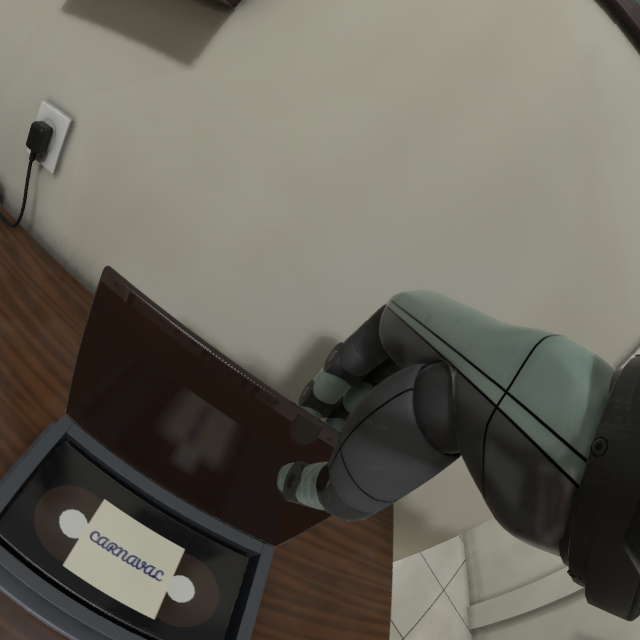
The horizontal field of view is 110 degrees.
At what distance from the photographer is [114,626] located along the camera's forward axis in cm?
12.4

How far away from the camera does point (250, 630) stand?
0.178 m

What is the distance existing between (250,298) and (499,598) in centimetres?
196.0

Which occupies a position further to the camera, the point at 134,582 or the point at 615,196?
the point at 615,196

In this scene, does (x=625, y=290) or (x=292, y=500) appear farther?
(x=625, y=290)

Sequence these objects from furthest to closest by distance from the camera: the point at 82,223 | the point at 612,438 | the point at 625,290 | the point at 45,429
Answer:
the point at 82,223 > the point at 625,290 > the point at 45,429 > the point at 612,438

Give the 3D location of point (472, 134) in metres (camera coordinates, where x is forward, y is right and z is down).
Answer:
(0.262, 0.147, -0.178)

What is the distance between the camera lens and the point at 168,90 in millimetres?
275

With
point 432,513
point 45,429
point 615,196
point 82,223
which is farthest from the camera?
point 432,513

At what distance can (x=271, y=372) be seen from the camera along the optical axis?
42.1 cm

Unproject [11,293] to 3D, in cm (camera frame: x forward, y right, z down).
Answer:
(29.0, -38.8, -3.3)

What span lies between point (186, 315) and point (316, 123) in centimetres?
27.5

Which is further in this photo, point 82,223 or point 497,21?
point 82,223

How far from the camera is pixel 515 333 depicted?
0.247ft

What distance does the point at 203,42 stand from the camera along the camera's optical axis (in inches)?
9.74

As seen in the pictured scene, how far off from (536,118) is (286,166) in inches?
10.32

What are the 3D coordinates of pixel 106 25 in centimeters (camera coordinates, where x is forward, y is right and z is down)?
(23.2, -26.4, -36.5)

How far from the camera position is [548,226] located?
0.286 metres

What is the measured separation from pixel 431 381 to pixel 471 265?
276 millimetres

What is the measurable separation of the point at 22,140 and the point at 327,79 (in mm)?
469

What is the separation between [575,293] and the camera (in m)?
0.312

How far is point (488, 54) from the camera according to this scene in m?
0.219

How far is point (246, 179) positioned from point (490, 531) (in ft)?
7.199
